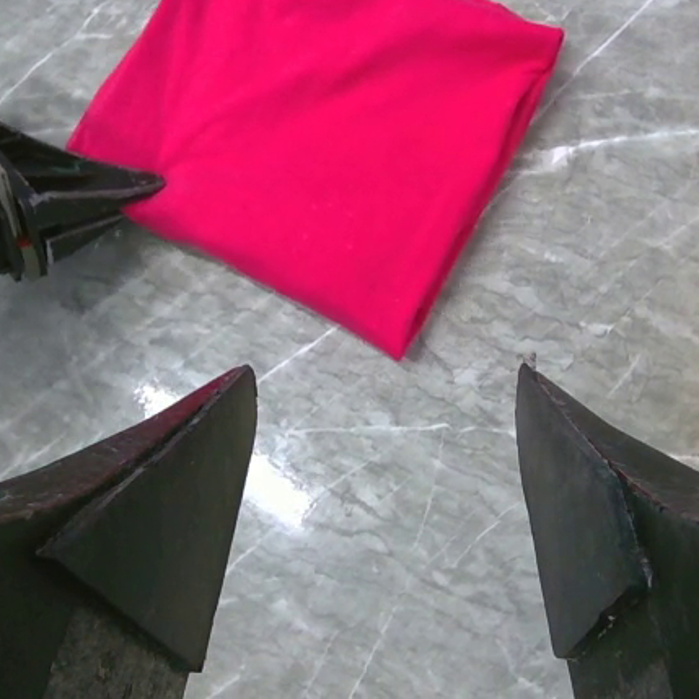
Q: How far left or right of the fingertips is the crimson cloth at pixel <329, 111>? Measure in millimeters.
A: Left: 42 millimeters.
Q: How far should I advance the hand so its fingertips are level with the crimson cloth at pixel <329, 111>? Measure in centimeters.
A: Approx. 25.6 centimeters.
